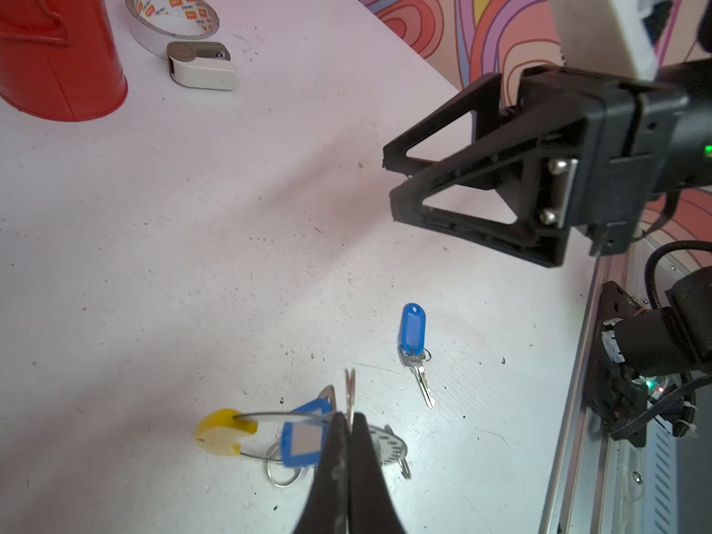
the spot at pixel <131, 507> range from camera (centimeters) ... 16.3
the spot at pixel <181, 152> camera range (centimeters) ... 27.1
front-most of the spot at pixel <581, 109>, the spot at pixel <604, 313> ... spot at pixel <581, 109>
the spot at pixel <657, 456> distance from viewpoint (centimeters) ... 32.6
estimated depth of the spot at pixel <328, 308> (centimeters) ... 25.9
